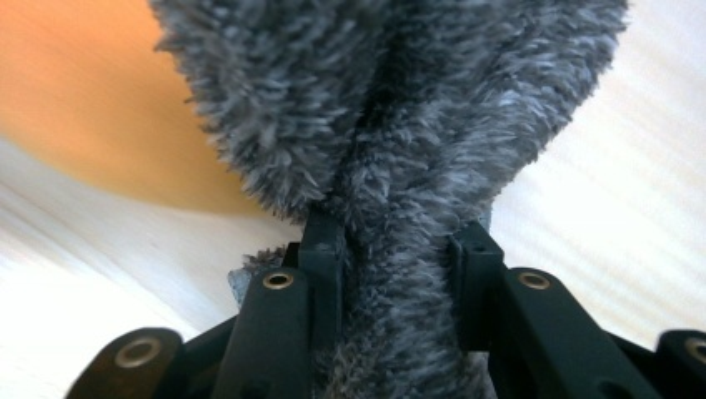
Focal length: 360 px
1. Distance of pixel (658,165) from the lens? Use a full sentence.
The z-distance from the camera to pixel (658,165) is 7.4 inches.
2. Can you estimate how far pixel (590,276) is from pixel (385,364)? Use a full sentence.
From pixel (385,364) to pixel (590,276) it is 5.5 inches.
3. Report the depth value at pixel (35,300). Use a full sentence.
From the viewpoint of this photo, pixel (35,300) is 5.2 inches away.
4. What's the distance to pixel (590,276) from the camera position? Use a full sentence.
Looking through the camera, pixel (590,276) is about 6.6 inches away.
5. So how far away from us is pixel (475,316) in this picture? Use a full sentence.
Pixel (475,316) appears at a camera distance of 3.0 inches.
6. Which one is less deep in the scene, pixel (358,275) or pixel (686,255)? Use a full sentence.
Checking pixel (358,275) against pixel (686,255), the one with less depth is pixel (358,275).
7. Along the viewing direction, how far away is pixel (385,364)? Use a full sentence.
Pixel (385,364) is at a depth of 3.0 inches.
